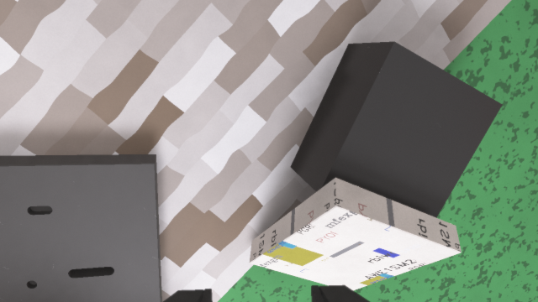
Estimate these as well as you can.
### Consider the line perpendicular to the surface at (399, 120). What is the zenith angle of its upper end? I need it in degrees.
Approx. 0°

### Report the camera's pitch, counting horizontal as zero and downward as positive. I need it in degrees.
Approx. 69°

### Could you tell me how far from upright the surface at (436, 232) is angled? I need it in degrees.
Approx. 41°

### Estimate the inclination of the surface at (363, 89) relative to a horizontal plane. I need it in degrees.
Approx. 90°

